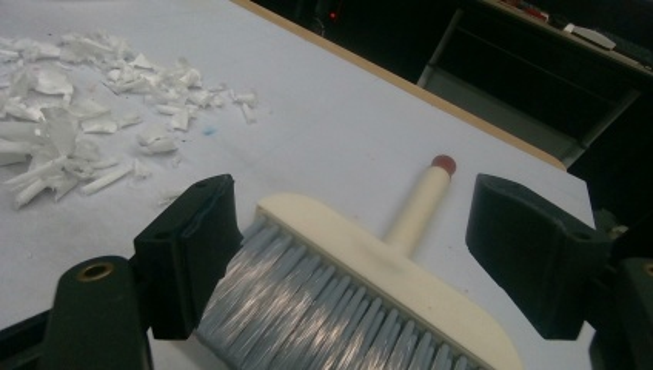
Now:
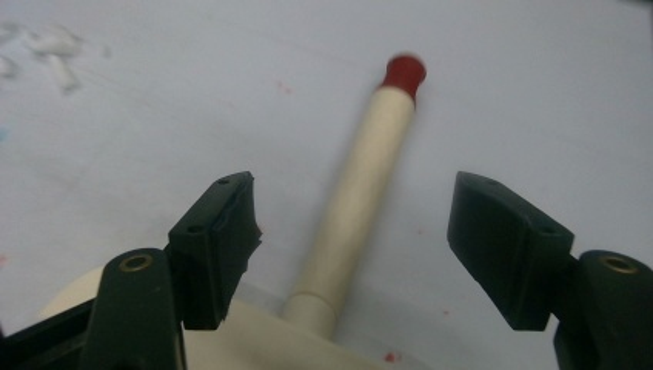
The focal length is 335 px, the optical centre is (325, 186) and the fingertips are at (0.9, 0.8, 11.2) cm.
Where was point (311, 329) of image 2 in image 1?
[399, 255]
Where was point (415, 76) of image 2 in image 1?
[451, 166]
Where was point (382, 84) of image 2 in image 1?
[431, 165]
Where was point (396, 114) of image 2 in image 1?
[441, 179]
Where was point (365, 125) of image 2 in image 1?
[422, 181]
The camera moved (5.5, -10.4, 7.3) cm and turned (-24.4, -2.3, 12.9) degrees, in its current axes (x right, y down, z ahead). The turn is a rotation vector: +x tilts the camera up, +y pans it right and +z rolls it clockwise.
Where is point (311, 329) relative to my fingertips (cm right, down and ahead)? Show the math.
Same point in image 1: (399, 255)
Lens distortion: small
With the camera's turn undone = (399, 255) rotated by (24.4, 2.3, -12.9) degrees = (412, 91)
Disparity in y = 91 - 329 = -238 px
Pixels from centre = 91 - 186 = -95 px
Depth = (focal length * move down - pixels from centre * move ahead) / disparity = (335 * (-10.4) - (-95) * 7.3) / (-238) = (-3484 - (-693.5)) / (-238) = -2790.5 / (-238) = 11.7 cm
Right of the camera = (x - centre x) * depth / focal length = (311 - 325) * 11.7 / 335 = -0.5 cm
Down from the camera = (y - centre y) * depth / focal length = (329 - 186) * 11.7 / 335 = 5.0 cm
From the fingertips = (right, down, depth) - fingertips = (-0.5, 5.0, 11.7) - (0.9, 0.8, 11.2) = (-1.4, 4.2, 0.5) cm
If I closed now, would that point be between the fingertips? no
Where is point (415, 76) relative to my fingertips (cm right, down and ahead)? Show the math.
Same point in image 1: (451, 166)
Lens distortion: small
With the camera's turn undone = (451, 166) rotated by (24.4, 2.3, -12.9) degrees = (460, -28)
Disparity in y = -28 - 76 = -104 px
Pixels from centre = -28 - 186 = -214 px
Depth = (focal length * move down - pixels from centre * move ahead) / disparity = (335 * (-10.4) - (-214) * 7.3) / (-104) = (-3484 - (-1562.2)) / (-104) = -1921.8 / (-104) = 18.5 cm
Right of the camera = (x - centre x) * depth / focal length = (415 - 325) * 18.5 / 335 = 5.0 cm
Down from the camera = (y - centre y) * depth / focal length = (76 - 186) * 18.5 / 335 = -6.1 cm
From the fingertips = (right, down, depth) - fingertips = (5.0, -6.1, 18.5) - (0.9, 0.8, 11.2) = (4.1, -6.9, 7.3) cm
If I closed now, would that point be between the fingertips? no
